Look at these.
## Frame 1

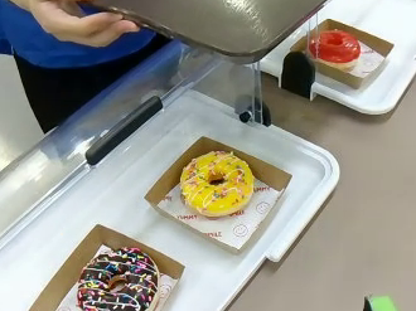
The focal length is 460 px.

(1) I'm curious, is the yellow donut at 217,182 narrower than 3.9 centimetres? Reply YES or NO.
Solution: NO
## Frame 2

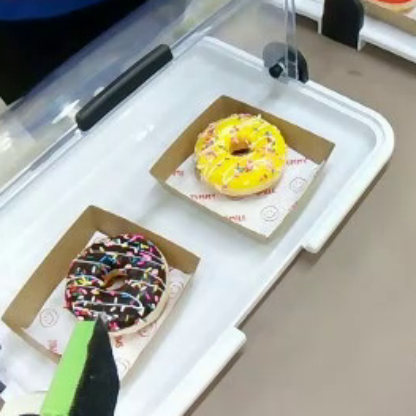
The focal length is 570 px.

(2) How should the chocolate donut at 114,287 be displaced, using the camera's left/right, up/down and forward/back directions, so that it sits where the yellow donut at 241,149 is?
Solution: right by 11 centimetres, then up by 12 centimetres, then forward by 11 centimetres
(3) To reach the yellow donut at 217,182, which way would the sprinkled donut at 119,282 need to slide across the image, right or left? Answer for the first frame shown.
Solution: right
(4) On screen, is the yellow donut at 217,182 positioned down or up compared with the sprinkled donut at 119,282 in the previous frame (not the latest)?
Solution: up
